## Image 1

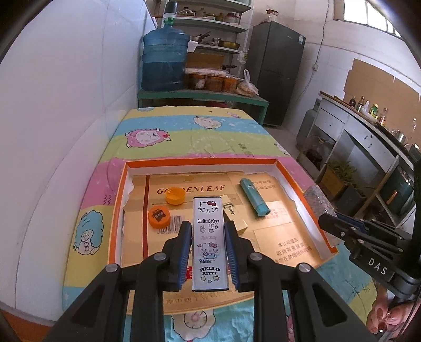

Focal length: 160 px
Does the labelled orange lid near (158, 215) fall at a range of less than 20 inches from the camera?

Yes.

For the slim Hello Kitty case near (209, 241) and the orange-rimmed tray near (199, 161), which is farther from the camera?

The orange-rimmed tray.

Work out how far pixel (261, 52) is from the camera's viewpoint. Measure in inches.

53.2 inches.

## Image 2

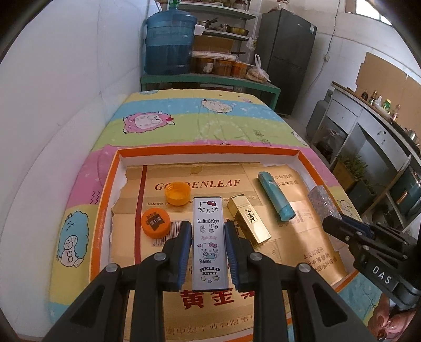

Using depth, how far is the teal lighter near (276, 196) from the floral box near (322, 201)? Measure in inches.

2.4 inches.

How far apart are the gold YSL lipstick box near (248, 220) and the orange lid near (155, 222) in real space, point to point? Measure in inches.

3.7 inches.

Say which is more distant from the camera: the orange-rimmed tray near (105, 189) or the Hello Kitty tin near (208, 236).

The orange-rimmed tray.

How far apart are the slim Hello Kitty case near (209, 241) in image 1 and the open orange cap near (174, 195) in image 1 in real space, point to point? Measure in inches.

5.2 inches.

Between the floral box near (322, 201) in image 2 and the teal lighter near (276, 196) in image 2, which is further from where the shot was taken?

The teal lighter.

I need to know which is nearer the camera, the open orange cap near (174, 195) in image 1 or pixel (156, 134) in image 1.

The open orange cap near (174, 195) in image 1.

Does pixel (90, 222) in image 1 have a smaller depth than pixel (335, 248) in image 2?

No.

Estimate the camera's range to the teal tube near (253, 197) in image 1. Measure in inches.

9.9 inches.

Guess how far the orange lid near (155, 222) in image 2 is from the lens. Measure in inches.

5.8 inches.

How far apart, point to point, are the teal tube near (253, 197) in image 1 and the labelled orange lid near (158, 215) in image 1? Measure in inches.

5.9 inches.

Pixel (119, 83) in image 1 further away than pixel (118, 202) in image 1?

Yes.

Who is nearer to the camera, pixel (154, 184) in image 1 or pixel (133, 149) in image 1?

Pixel (154, 184) in image 1.

